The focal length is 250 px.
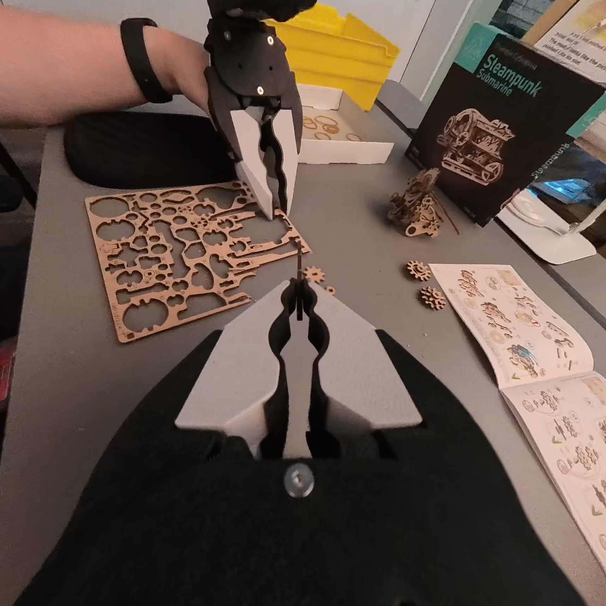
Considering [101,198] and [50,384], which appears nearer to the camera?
[50,384]

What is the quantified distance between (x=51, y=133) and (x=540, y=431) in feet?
1.87

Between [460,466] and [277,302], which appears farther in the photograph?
[277,302]

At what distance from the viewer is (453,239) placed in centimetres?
35.7

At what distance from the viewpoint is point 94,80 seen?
26.0 cm

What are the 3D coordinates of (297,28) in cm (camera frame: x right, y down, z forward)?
(-0.9, -41.0, 38.0)

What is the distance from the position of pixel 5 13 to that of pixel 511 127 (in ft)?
1.77

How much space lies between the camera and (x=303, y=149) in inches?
13.84

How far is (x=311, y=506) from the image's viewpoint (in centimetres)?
4.7

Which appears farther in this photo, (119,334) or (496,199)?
(496,199)

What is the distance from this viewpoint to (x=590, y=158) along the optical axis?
336.5cm

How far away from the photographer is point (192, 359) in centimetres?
8.3

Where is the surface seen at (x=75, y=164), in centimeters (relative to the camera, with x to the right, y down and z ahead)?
(-22.3, -13.6, 25.0)

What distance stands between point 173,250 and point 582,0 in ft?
1.91

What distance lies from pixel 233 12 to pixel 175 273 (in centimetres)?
21.4

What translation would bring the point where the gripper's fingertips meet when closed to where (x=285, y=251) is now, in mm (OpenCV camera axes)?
(-17, -41, 116)

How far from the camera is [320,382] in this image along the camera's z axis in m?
0.07

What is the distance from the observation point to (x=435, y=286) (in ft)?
0.97

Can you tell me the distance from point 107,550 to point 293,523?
0.03m

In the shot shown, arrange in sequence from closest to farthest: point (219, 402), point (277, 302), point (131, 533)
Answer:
point (131, 533) → point (219, 402) → point (277, 302)

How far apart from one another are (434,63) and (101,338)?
370.6cm

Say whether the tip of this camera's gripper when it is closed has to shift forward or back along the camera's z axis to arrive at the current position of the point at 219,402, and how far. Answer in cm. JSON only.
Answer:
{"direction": "back", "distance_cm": 8.4}

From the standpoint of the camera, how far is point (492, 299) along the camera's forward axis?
0.989 ft

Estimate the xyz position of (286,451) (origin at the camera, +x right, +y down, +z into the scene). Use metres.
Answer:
(-0.011, 0.099, 0.170)

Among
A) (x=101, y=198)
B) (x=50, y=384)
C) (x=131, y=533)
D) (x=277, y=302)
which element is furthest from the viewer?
(x=101, y=198)

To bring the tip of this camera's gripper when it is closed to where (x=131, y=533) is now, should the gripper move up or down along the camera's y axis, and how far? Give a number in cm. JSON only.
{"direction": "down", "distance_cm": 5.3}

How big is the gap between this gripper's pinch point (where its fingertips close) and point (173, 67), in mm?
278
